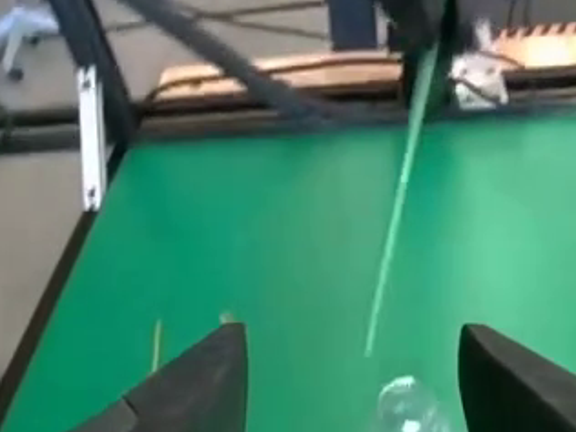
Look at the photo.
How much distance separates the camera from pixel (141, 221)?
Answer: 63.3 centimeters.
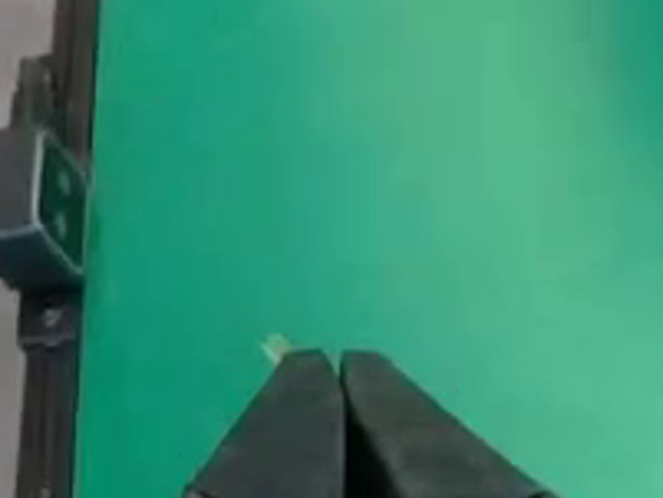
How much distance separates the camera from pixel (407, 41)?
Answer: 43.8 centimeters.
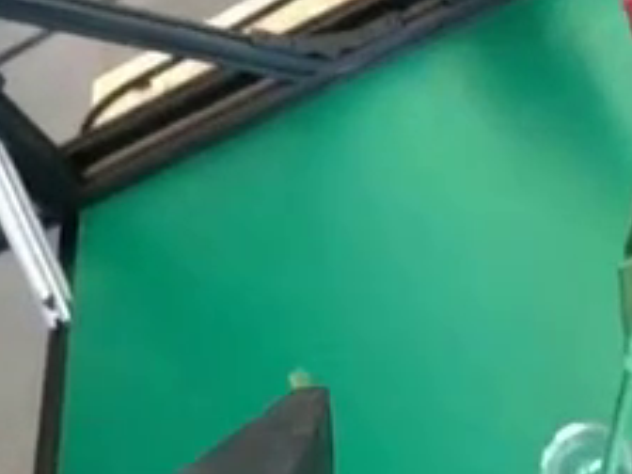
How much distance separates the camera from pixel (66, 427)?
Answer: 60.6 centimeters.
